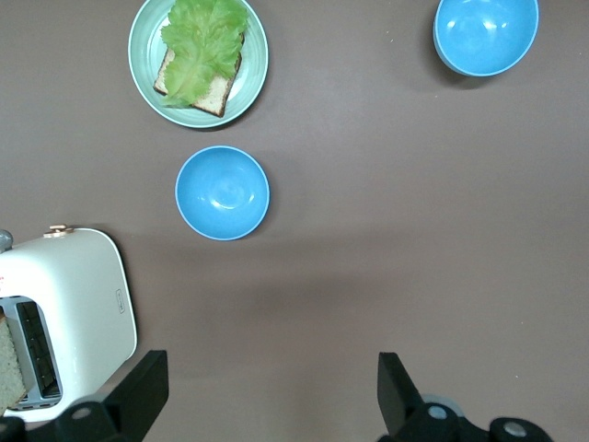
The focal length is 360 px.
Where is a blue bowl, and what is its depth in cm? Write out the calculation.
Position in the image: (222, 184)
Opposite edges: (222, 145), (222, 239)
Size in the image = 239 - 145 = 94 px
Physical size: about 13.6 cm
Depth = focal length * physical size / size in the image = 360 * 13.6 / 94 = 52.1 cm
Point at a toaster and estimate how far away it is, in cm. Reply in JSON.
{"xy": [66, 306], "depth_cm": 43.4}
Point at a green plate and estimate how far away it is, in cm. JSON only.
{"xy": [148, 48], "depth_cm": 51.7}
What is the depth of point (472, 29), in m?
0.508
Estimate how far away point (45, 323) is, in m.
0.428
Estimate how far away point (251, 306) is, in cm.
59.4
